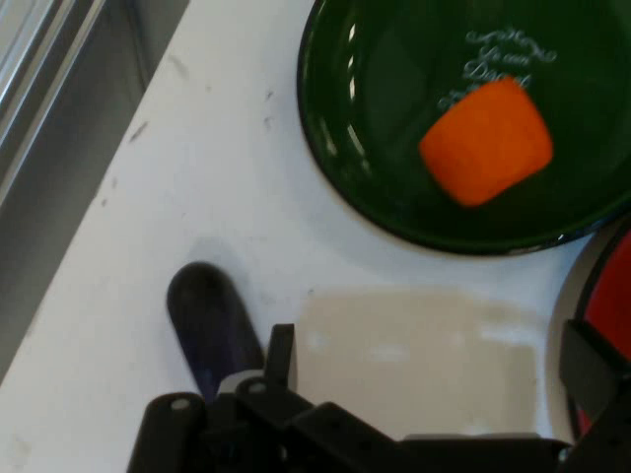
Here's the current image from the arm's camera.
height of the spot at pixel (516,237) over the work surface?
25 millimeters

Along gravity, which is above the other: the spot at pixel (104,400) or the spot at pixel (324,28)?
The spot at pixel (324,28)

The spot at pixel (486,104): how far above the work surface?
60 millimeters

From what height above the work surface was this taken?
357 millimeters

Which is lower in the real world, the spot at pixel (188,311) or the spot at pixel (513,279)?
The spot at pixel (513,279)

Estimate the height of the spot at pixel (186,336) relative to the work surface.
39 millimeters

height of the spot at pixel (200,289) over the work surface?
37 millimeters

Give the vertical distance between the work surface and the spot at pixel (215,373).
38 millimeters

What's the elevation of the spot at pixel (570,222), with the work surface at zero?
20 millimeters

